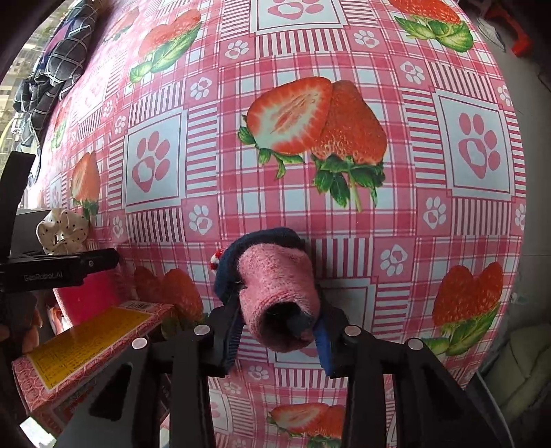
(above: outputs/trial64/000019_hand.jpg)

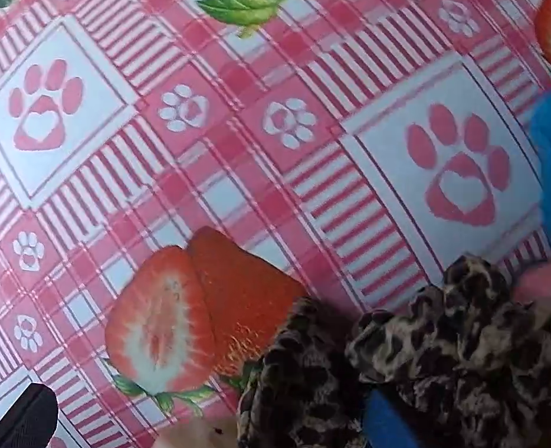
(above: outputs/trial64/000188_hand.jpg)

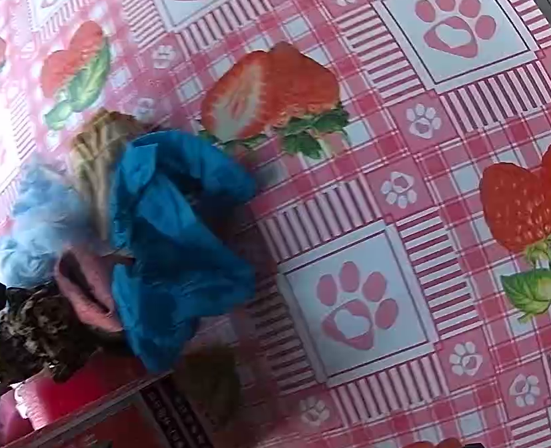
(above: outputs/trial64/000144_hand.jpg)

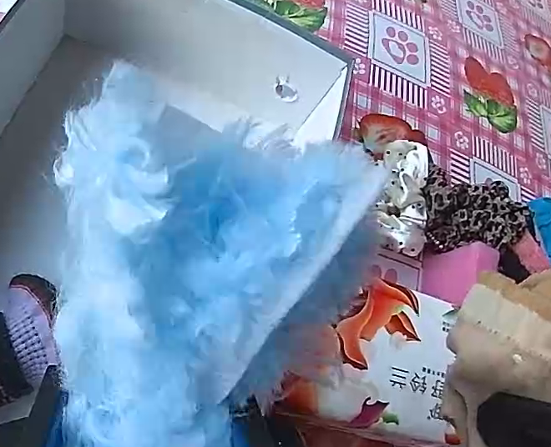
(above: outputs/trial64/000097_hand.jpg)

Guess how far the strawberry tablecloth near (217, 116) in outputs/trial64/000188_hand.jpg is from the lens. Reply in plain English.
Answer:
The estimated depth of the strawberry tablecloth near (217, 116) in outputs/trial64/000188_hand.jpg from the camera is 14.3 centimeters.
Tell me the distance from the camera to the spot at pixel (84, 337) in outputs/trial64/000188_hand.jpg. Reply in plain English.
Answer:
The depth of the spot at pixel (84, 337) in outputs/trial64/000188_hand.jpg is 14.2 centimeters.
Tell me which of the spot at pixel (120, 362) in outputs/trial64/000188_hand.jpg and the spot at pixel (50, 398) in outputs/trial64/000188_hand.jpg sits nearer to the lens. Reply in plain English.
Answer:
Out of the spot at pixel (120, 362) in outputs/trial64/000188_hand.jpg and the spot at pixel (50, 398) in outputs/trial64/000188_hand.jpg, closest to the camera is the spot at pixel (50, 398) in outputs/trial64/000188_hand.jpg.
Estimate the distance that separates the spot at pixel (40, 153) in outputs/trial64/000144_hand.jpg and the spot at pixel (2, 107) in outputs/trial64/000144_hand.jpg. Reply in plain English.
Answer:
Measured in 3D, the distance from the spot at pixel (40, 153) in outputs/trial64/000144_hand.jpg to the spot at pixel (2, 107) in outputs/trial64/000144_hand.jpg is 9.4 centimeters.
